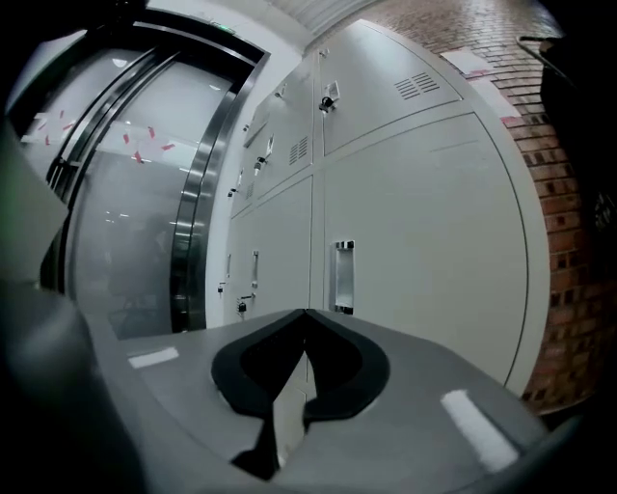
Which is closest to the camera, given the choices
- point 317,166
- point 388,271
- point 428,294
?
point 428,294

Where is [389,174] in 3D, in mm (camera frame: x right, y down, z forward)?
(109, -95, 170)

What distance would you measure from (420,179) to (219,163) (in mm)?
874

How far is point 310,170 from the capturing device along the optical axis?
11.30 inches

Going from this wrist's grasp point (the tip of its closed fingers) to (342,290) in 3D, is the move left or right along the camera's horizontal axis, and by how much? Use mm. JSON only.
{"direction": "right", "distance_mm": 56}

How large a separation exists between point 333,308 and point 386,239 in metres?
0.125

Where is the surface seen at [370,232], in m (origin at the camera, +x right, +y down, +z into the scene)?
(0.082, -0.017, 0.184)

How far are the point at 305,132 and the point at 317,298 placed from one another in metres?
0.391

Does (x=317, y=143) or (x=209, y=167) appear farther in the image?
(x=209, y=167)

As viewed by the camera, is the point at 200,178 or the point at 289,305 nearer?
the point at 289,305

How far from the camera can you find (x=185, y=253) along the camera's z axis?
2.145 feet

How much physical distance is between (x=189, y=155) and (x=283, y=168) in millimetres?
846

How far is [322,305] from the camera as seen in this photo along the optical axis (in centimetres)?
22.4

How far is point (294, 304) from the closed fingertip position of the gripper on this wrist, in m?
0.177

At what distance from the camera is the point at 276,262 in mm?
332

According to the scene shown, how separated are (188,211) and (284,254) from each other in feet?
2.505

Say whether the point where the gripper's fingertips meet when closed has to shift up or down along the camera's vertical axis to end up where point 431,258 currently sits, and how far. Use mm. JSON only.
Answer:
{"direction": "up", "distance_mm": 39}

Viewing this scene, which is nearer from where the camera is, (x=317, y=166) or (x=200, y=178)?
(x=317, y=166)

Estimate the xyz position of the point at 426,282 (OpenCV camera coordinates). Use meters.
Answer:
(0.127, 0.041, 0.129)

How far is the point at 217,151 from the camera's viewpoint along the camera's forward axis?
25.33 inches

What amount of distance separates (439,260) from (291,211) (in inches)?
10.81

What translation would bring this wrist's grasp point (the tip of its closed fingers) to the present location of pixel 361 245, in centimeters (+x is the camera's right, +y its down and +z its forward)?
(7.8, -5.2, 8.5)

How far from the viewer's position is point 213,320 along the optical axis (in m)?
0.572

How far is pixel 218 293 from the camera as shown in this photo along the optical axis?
605 mm

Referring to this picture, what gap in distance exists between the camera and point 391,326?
5.81 inches

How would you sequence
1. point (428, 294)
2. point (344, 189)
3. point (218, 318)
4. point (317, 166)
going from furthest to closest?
point (218, 318)
point (317, 166)
point (344, 189)
point (428, 294)

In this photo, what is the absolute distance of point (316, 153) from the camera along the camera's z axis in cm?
28.0
